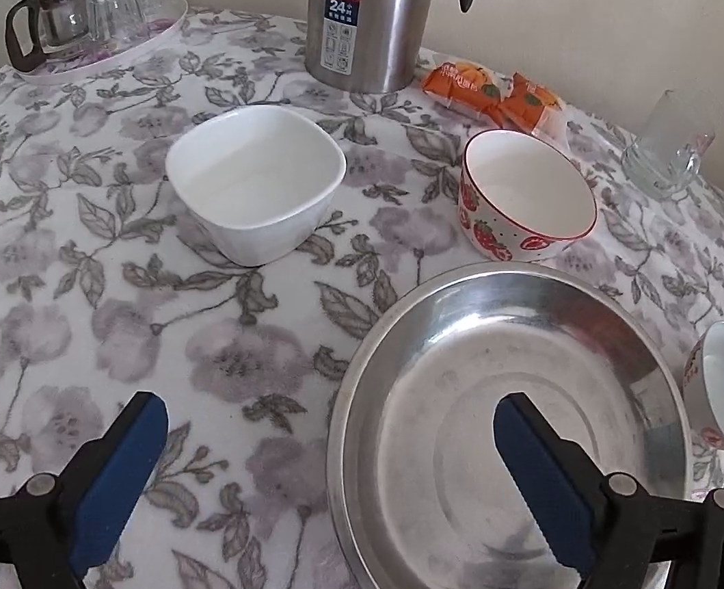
At what distance from the camera does the square white bowl appear?
=> 12.3 inches.
what's the real distance point (426, 120) to point (510, 383)
=> 11.0 inches.
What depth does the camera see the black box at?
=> No black box in view.
Which of these is closer to the viewer: point (143, 439) or point (288, 156)?
=> Point (143, 439).
Please report how much more distance separates the camera from point (420, 206) than from the steel basin at pixel (444, 449).
=> 4.7 inches.
